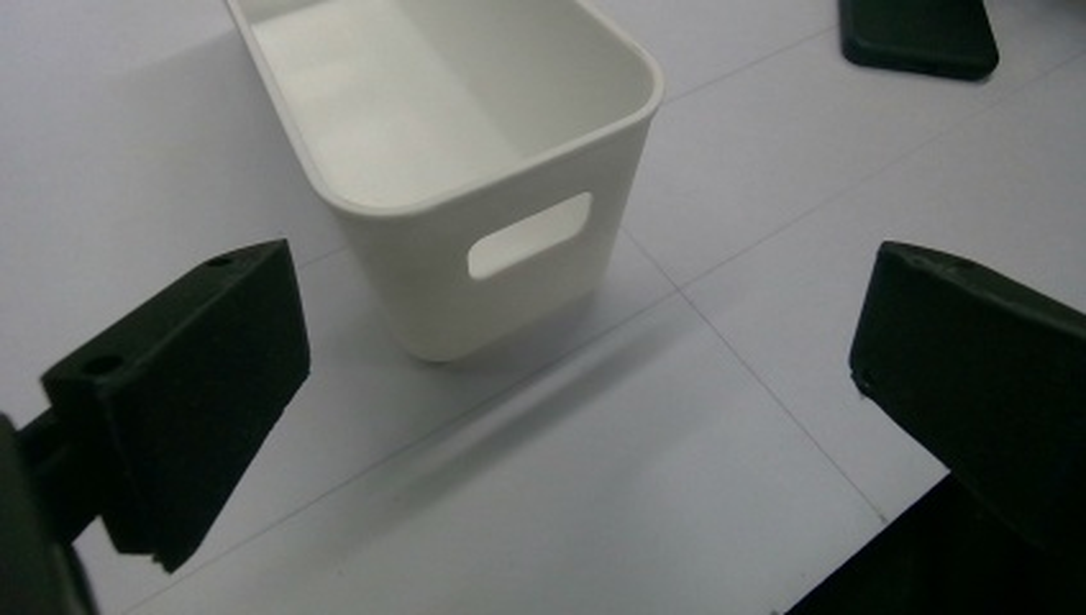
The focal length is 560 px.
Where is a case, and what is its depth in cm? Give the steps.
Position in the image: (915, 32)
Edges: (841, 41), (995, 41)
Size in pixels = 995 - 841 = 154 px
Real size ≈ 8.3 cm
Distance from the camera = focal length · real size / size in pixels = 560 · 8.3 / 154 = 30.2 cm
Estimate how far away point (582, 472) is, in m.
0.189
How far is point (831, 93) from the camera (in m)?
0.293
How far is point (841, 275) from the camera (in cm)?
23.3
